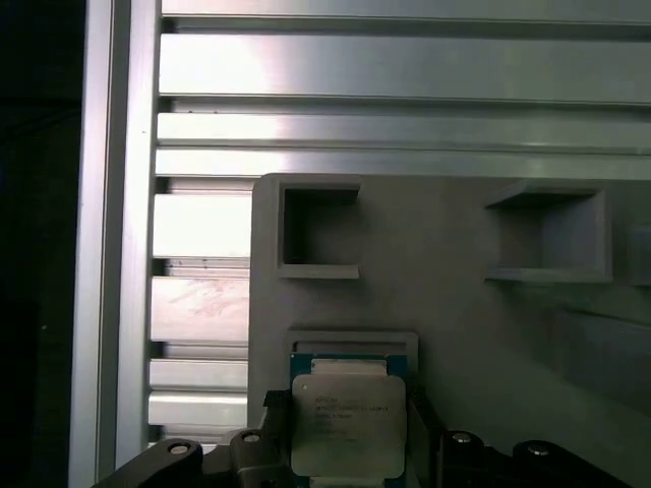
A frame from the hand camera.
How far back from the lens is point <48, 112>? Answer in centimeters. A rough figure will do. Answer: 105 cm
How far does the camera sit from the cpu at pixel <348, 428>? Answer in centimeters. A rough figure will do. Answer: 15 cm
Please tell me the depth of point <151, 22> as seen from the camera. Answer in centimeters. A rough figure will do. Answer: 20 cm
Give me the depth of point <113, 251>. Answer in centimeters. A rough figure will do. Answer: 19 cm
